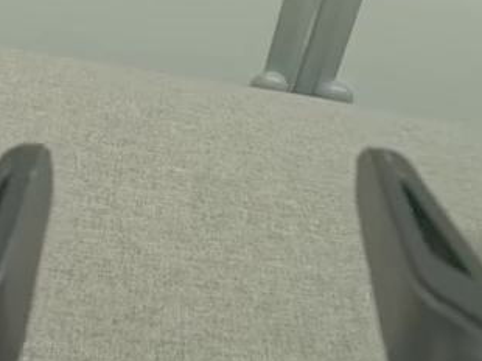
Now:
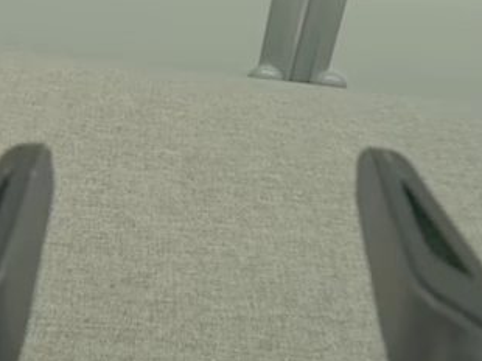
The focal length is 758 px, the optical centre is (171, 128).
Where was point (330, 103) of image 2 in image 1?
[346, 122]
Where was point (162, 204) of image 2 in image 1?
[170, 229]
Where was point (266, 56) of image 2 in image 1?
[272, 62]
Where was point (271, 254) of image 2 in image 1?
[286, 291]
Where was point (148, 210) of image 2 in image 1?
[155, 235]
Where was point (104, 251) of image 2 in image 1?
[107, 280]
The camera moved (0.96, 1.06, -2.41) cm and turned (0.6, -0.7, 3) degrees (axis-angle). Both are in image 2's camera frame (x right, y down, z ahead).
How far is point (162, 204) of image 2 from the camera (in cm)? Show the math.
Same point in image 1: (170, 229)
Lens distortion: small
Without the rotation = (170, 229) rotated by (-0.6, 0.7, -3) degrees = (185, 237)
Disparity in y = 237 - 204 = 33 px
Pixels from centre = 237 - 128 = 109 px
Depth = (focal length * move down - pixels from centre * move ahead) / disparity = (758 * 1.06 - 109 * (-2.41)) / 33 = (803.48 - (-262.69)) / 33 = 1066.17 / 33 = 32.3 cm
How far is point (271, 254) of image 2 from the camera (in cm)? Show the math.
Same point in image 1: (286, 291)
Lens distortion: small
Without the rotation = (286, 291) rotated by (-0.6, 0.7, -3) degrees = (304, 293)
Disparity in y = 293 - 254 = 39 px
Pixels from centre = 293 - 128 = 165 px
Depth = (focal length * move down - pixels from centre * move ahead) / disparity = (758 * 1.06 - 165 * (-2.41)) / 39 = (803.48 - (-397.65)) / 39 = 1201.13 / 39 = 30.8 cm
